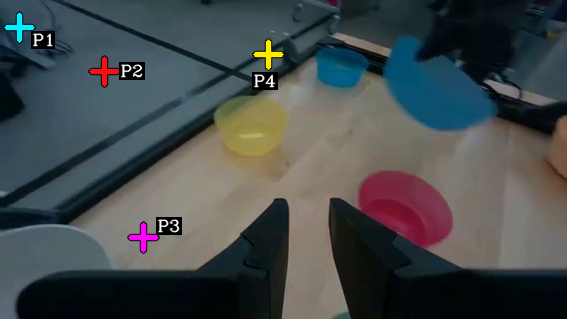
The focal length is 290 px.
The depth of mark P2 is 2.06 metres.
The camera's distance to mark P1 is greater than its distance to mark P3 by 1.81 metres.
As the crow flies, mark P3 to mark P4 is 2.32 metres.
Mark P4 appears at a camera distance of 2.44 metres.
